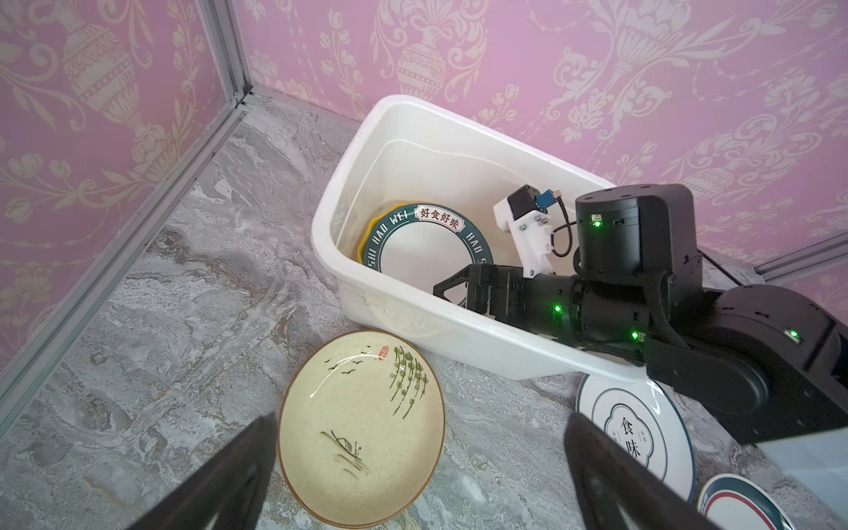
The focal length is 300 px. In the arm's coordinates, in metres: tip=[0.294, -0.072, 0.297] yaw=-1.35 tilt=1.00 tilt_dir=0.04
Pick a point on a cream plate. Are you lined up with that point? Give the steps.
Cream plate: pixel (362, 426)
Spot straight below the gripper: (349, 438)
Error right in the picture ~ 0.014 m
Error up in the picture ~ 0.011 m
Picture right, in the arm's axes = (cos(yaw), sin(yaw)) = (cos(-1.35), sin(-1.35)) = (0.219, -0.976)
Picture up, in the arm's axes = (-sin(yaw), cos(yaw)) = (0.976, 0.219)
Move = error right * picture right + error up * picture up = 0.014 * (0.219, -0.976) + 0.011 * (0.976, 0.219) = (0.014, -0.011) m
New position = tip + move = (0.294, -0.072) + (0.014, -0.011) = (0.308, -0.083) m
Distance to move = sqrt(0.014**2 + (-0.011)**2) = 0.018 m
Lined up (within 0.02 m)? 0.018 < 0.02, so yes
